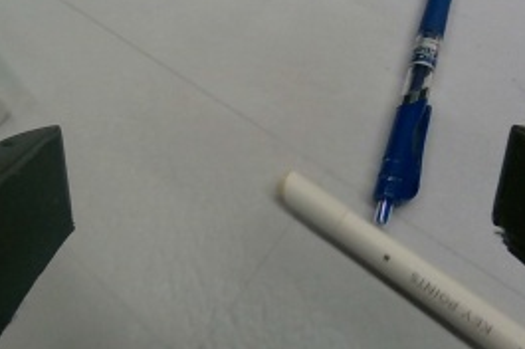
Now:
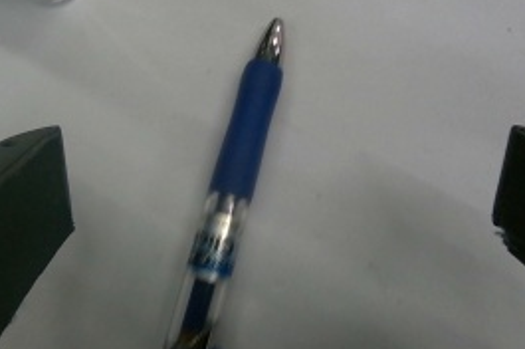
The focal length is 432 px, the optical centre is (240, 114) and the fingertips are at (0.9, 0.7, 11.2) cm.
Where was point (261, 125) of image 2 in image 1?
[445, 10]
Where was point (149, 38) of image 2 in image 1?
out of view
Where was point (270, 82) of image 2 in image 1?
out of view
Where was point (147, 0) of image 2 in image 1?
out of view
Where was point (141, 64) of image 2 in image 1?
out of view
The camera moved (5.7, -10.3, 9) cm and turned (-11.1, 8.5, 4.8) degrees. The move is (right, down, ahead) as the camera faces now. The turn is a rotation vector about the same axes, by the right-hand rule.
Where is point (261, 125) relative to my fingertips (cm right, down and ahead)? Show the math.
In image 1: (445, 10)
Lens distortion: small
Without the rotation = (445, 10) rotated by (11.1, -8.5, -4.8) degrees = (370, -90)
Parallax in y = -90 - 125 = -215 px
Pixels from centre = -90 - 114 = -204 px
Depth = (focal length * move down - pixels from centre * move ahead) / parallax = (432 * (-10.3) - (-204) * 9) / (-215) = (-4449.6 - (-1836)) / (-215) = -2613.6 / (-215) = 12.2 cm
Right of the camera = (x - centre x) * depth / focal length = (261 - 240) * 12.2 / 432 = 0.6 cm
Down from the camera = (y - centre y) * depth / focal length = (125 - 114) * 12.2 / 432 = 0.3 cm
From the fingertips = (right, down, depth) - fingertips = (0.6, 0.3, 12.2) - (0.9, 0.7, 11.2) = (-0.3, -0.4, 1.0) cm
If I closed now, would that point be between the fingertips? maybe
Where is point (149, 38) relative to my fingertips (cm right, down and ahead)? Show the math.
In image 1: out of view, so can't triangulate
Depth by eye: about 13.5 cm
Right of the camera = (x - centre x) * depth / focal length = (149 - 240) * 13.5 / 432 = -2.8 cm
Down from the camera = (y - centre y) * depth / focal length = (38 - 114) * 13.5 / 432 = -2.4 cm
From the fingertips = (right, down, depth) - fingertips = (-2.8, -2.4, 13.5) - (0.9, 0.7, 11.2) = (-3.7, -3.1, 2.3) cm
If I closed now, would that point be between the fingertips? no
